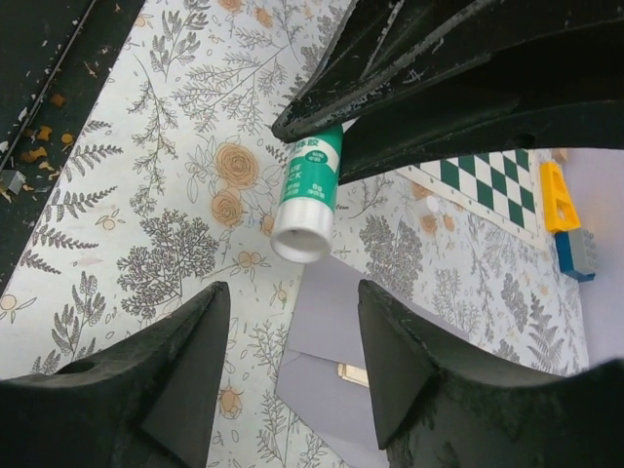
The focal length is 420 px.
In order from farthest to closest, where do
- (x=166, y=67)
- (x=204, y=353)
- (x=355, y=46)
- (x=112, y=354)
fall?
(x=166, y=67) > (x=355, y=46) > (x=204, y=353) > (x=112, y=354)

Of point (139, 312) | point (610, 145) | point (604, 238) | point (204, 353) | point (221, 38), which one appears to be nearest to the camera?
point (204, 353)

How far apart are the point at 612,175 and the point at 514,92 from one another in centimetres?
70.0

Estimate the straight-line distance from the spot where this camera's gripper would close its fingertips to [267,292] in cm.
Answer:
18.6

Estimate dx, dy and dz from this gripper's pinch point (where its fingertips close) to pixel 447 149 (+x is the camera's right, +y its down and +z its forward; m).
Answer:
(0.057, -0.051, 0.008)

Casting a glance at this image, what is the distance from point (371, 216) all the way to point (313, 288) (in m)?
0.112

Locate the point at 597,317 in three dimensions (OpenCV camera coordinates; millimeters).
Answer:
(427, 125, 643)

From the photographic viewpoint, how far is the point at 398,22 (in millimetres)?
148

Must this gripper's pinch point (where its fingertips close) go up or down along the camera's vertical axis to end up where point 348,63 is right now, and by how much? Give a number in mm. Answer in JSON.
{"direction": "up", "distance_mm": 83}

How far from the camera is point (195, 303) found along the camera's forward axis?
116mm

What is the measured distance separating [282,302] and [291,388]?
0.065 metres

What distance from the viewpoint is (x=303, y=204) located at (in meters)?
0.132

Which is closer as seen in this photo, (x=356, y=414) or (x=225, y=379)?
(x=225, y=379)

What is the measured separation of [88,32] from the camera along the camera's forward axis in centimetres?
30.7

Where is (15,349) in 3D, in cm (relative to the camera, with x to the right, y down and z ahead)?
(-16.4, 6.4, 22.3)

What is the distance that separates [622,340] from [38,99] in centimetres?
74.4

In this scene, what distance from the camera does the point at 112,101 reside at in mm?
299

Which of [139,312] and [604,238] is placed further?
[604,238]

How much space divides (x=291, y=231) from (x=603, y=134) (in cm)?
10.6

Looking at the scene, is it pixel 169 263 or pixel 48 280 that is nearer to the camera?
pixel 48 280

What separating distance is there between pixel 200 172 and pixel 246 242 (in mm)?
65

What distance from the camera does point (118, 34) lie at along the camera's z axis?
320 mm

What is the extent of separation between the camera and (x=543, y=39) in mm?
147

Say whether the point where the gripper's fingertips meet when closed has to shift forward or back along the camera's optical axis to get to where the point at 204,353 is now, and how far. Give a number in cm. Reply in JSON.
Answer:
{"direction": "back", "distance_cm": 4.1}

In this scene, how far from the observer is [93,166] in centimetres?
27.7

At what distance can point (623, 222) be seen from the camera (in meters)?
0.664

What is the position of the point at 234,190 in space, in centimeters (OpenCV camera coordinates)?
(-6.3, -3.5, 34.0)
